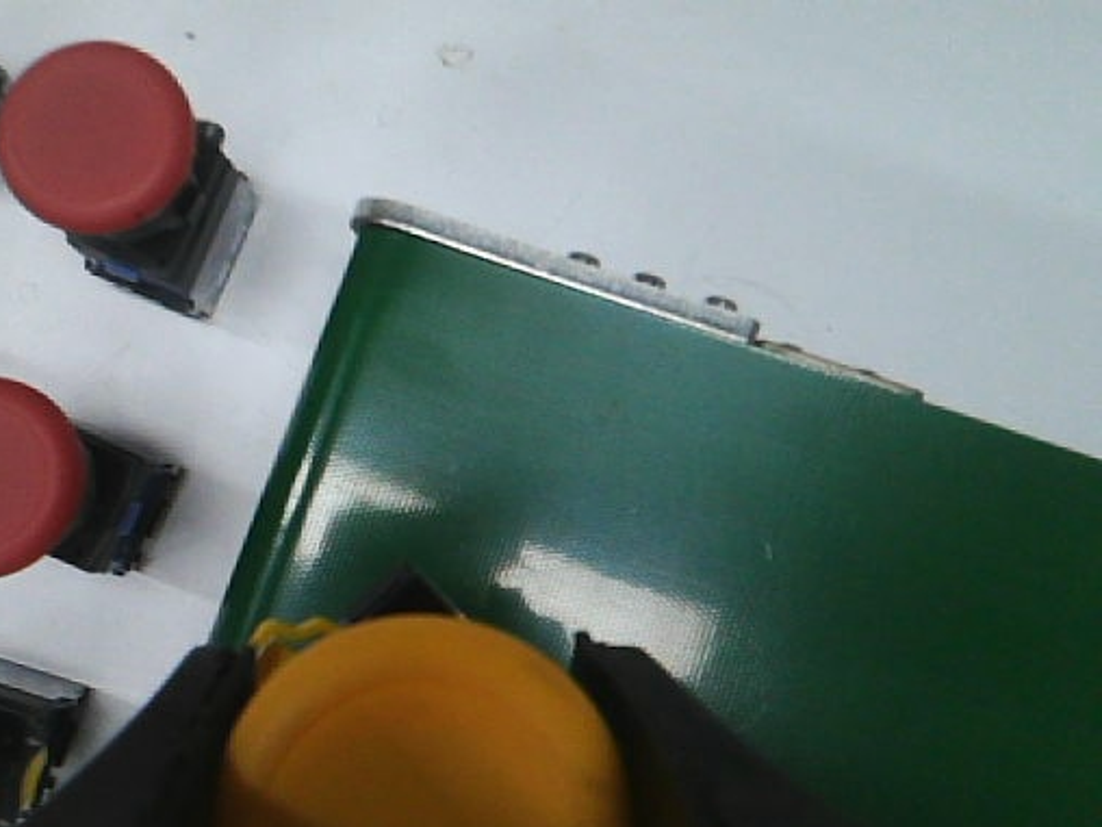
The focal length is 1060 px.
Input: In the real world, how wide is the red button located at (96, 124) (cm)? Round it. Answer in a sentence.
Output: A gripper closing on the red button located at (96, 124) needs an opening of about 4 centimeters.
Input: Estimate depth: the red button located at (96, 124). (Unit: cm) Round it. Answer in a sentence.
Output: The red button located at (96, 124) is at a depth of 20 centimeters.
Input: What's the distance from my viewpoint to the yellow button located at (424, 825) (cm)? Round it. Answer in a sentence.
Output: From where the picture was taken, the yellow button located at (424, 825) is about 10 centimeters away.
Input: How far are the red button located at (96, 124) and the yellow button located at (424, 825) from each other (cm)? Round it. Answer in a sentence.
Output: As the crow flies, the red button located at (96, 124) to the yellow button located at (424, 825) is 16 centimeters.
